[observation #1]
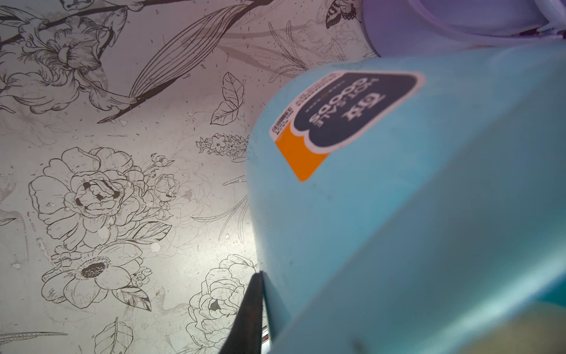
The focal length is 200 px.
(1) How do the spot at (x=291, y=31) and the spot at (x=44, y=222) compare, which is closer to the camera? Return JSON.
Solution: {"value": "spot at (x=44, y=222)"}
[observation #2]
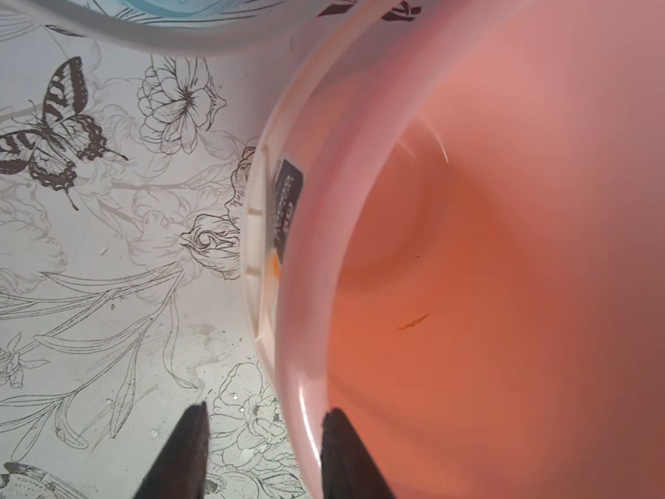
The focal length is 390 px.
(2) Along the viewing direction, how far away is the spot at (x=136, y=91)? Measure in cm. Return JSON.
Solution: {"value_cm": 22.5}
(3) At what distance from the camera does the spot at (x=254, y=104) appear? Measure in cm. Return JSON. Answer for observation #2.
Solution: {"value_cm": 25.6}
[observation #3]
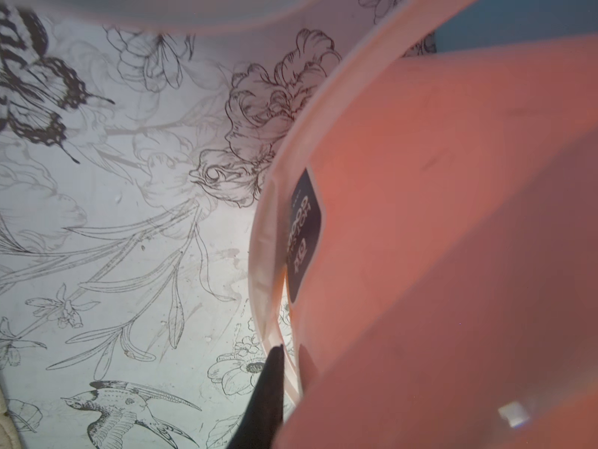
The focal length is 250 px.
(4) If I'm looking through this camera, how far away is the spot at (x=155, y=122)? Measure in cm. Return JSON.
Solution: {"value_cm": 17.5}
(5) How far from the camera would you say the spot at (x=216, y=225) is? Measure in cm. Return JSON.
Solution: {"value_cm": 21.1}
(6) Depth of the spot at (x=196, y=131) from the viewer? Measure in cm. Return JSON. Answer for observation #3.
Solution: {"value_cm": 18.4}
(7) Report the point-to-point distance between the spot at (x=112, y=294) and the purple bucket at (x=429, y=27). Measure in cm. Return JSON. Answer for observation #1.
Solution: {"value_cm": 47.3}
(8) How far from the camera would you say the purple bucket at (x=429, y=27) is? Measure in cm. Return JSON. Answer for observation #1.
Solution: {"value_cm": 22.4}
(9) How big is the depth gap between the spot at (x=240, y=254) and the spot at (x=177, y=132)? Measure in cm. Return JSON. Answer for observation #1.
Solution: {"value_cm": 4.3}
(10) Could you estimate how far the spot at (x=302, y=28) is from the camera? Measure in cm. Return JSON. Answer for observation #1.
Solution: {"value_cm": 28.3}
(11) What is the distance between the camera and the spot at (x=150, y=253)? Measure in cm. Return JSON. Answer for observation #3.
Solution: {"value_cm": 20.5}
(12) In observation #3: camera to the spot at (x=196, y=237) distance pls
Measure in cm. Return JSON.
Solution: {"value_cm": 21.1}
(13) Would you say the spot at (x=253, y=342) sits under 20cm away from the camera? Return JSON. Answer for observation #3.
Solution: {"value": false}
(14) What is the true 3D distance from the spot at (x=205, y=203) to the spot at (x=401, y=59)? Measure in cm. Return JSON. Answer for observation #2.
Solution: {"value_cm": 19.5}
